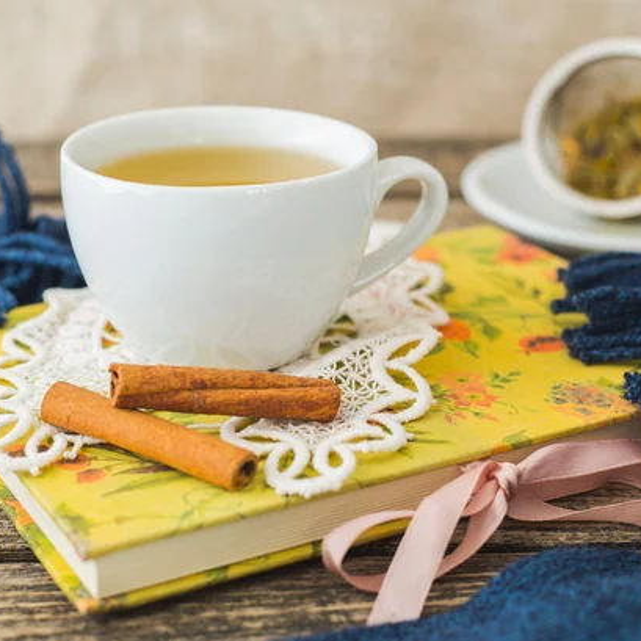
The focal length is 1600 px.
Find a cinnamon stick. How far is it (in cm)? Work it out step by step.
Position in the image: (224, 392)
Edges: (112, 383), (339, 401)
Apparent size = sqrt((339 - 112)**2 + (401 - 383)**2) = 228 px
Physical size ~ 6.2 cm
Depth = focal length * physical size / apparent size = 1600 * 6.2 / 228 = 43.5 cm
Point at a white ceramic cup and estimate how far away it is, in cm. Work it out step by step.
Position in the image: (232, 235)
Edges: (72, 242), (439, 220)
Apparent size = sqrt((439 - 72)**2 + (242 - 220)**2) = 368 px
Physical size ~ 10.5 cm
Depth = focal length * physical size / apparent size = 1600 * 10.5 / 368 = 45.7 cm
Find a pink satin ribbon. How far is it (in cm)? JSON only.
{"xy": [516, 503], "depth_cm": 43.5}
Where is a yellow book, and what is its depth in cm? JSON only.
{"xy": [262, 528], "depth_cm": 40.9}
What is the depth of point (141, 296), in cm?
45.7
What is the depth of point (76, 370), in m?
0.474
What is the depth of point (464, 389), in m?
0.469
